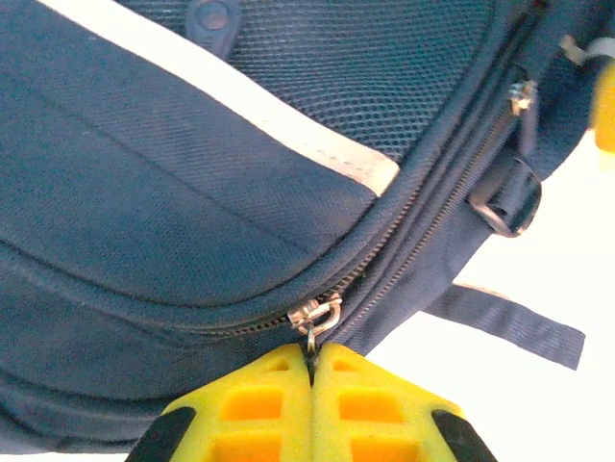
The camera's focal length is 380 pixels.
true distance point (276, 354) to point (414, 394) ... 3.1 cm
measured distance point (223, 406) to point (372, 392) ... 2.7 cm
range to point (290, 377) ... 7.4 cm
